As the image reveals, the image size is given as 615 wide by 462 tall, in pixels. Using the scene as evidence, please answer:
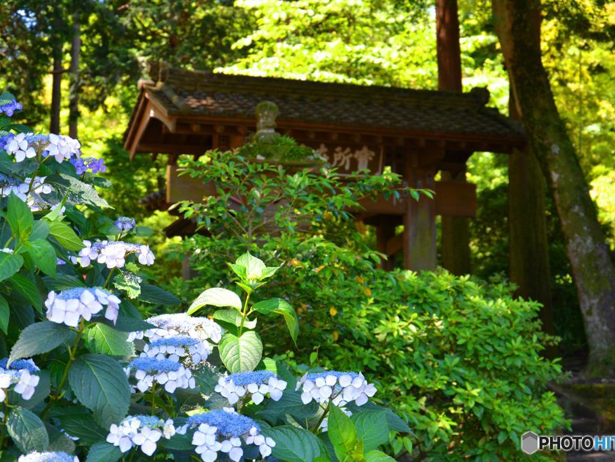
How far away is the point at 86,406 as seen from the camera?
64.5 inches

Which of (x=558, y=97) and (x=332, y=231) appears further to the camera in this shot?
(x=558, y=97)

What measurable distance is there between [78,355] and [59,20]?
15.0m

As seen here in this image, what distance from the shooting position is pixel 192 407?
2059mm

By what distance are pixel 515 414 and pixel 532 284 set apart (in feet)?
28.8

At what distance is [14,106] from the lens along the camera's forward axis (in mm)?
2869

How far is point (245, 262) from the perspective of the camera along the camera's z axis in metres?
2.43

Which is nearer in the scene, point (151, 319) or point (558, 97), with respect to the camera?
point (151, 319)

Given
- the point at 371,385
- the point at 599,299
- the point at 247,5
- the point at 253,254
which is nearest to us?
the point at 371,385

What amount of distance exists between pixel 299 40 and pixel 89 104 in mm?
5727

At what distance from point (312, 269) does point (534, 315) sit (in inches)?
72.7

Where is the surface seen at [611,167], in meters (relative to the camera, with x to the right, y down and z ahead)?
(7.99, -1.66, 19.50)

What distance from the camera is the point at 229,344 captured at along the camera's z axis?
2150mm

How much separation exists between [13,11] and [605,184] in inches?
534

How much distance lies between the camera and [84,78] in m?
19.1

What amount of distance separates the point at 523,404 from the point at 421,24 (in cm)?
1570

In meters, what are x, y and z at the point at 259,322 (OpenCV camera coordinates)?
(-0.31, 0.60, 4.77)

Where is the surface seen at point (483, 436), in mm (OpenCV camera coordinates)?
(1249, 1458, 5247)

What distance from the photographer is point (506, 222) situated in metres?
17.1

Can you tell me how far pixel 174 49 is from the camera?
1983cm

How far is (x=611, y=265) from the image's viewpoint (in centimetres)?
1035

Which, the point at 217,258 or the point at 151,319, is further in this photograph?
the point at 217,258

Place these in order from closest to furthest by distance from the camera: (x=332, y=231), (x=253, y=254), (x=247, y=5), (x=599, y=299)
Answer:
(x=253, y=254), (x=332, y=231), (x=599, y=299), (x=247, y=5)
